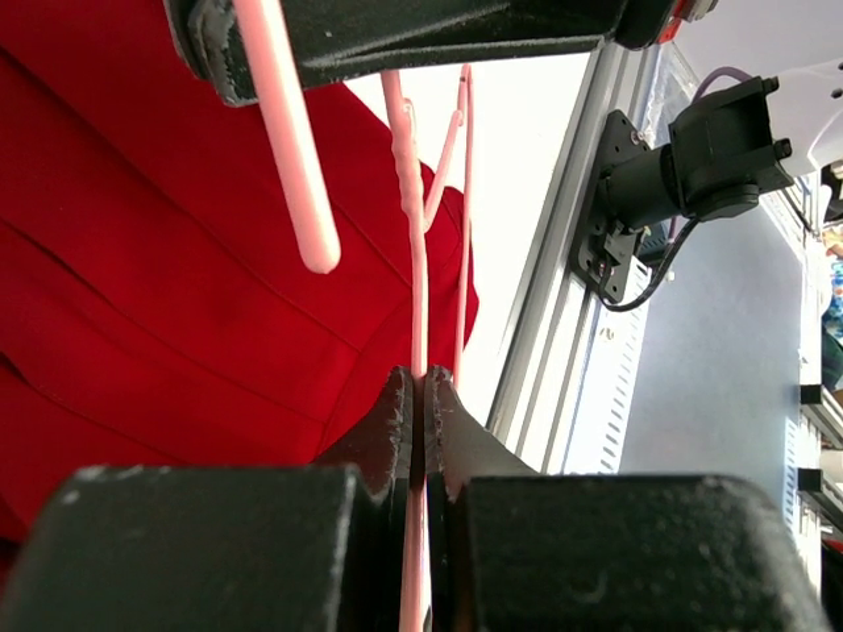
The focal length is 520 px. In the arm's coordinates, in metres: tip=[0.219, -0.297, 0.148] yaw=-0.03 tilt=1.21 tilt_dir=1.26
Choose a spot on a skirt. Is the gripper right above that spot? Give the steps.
Skirt: pixel (158, 290)
Where the gripper would land: (272, 407)
Gap right in the picture ~ -0.054 m
Gap up in the picture ~ 0.048 m
Picture right, in the arm's axes = (cos(yaw), sin(yaw)) = (cos(-0.03), sin(-0.03)) = (1.000, -0.030)
Picture up, in the arm's axes = (-sin(yaw), cos(yaw)) = (0.030, 1.000)
Move = gap right * picture right + gap up * picture up = -0.054 * (1.000, -0.030) + 0.048 * (0.030, 1.000) = (-0.053, 0.050) m
Target = tip + move = (0.219, -0.297) + (-0.053, 0.050) = (0.166, -0.247) m
Distance to move = sqrt((-0.053)**2 + 0.050**2) = 0.073 m
Lined up (within 0.02 m)? 0.073 >= 0.02, so no
